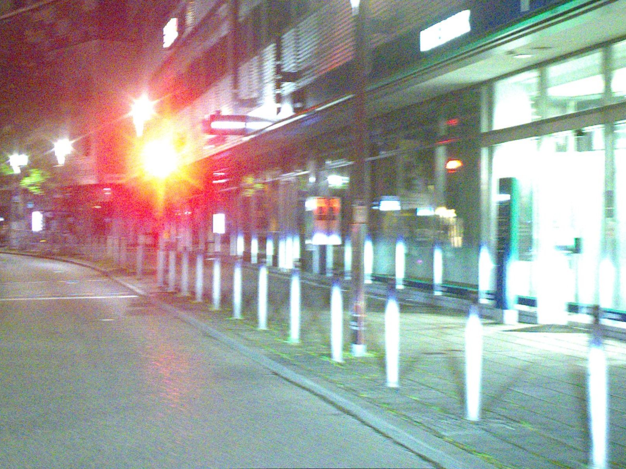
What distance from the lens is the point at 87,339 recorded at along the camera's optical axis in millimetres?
17273

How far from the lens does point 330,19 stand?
23.9 m

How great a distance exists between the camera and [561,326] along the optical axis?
1771 cm

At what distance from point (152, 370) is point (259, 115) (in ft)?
57.2

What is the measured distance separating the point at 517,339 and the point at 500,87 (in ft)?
18.0

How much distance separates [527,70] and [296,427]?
9693 mm

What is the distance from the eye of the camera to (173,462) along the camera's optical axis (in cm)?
846

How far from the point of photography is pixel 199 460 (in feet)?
28.0

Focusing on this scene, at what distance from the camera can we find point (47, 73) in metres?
73.7

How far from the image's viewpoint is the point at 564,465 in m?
7.81

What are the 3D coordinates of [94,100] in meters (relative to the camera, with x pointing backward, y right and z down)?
(-74.06, -12.08, -7.38)

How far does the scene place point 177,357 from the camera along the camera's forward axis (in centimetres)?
1491

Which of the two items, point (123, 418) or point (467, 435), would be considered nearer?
point (467, 435)

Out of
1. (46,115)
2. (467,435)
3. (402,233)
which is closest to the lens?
(467,435)

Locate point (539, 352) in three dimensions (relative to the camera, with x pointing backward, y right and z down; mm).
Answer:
(-14257, 2408, 1252)

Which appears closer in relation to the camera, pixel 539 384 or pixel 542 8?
pixel 539 384

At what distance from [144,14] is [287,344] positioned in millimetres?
49407

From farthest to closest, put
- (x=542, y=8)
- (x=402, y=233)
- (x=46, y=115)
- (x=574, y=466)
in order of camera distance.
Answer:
1. (x=46, y=115)
2. (x=402, y=233)
3. (x=542, y=8)
4. (x=574, y=466)

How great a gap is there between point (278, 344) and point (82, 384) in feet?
11.1

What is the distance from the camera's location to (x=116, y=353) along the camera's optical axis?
15.6 meters

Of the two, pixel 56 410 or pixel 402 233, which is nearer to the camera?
pixel 56 410

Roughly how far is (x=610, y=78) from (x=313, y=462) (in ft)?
35.2

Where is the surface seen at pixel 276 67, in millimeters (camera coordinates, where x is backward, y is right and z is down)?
(-29466, -810, -3644)
